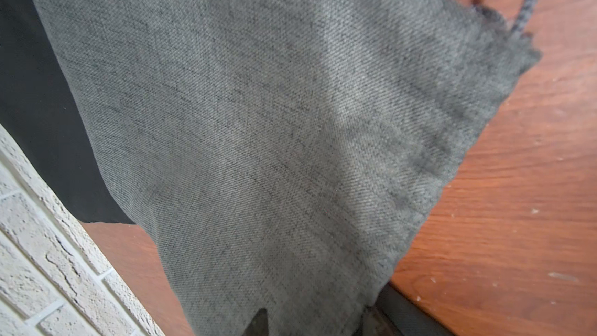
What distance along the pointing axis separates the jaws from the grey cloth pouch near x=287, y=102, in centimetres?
5 centimetres
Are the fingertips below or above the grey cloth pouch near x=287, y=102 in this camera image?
Below
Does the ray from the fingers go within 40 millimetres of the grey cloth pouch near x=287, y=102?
No
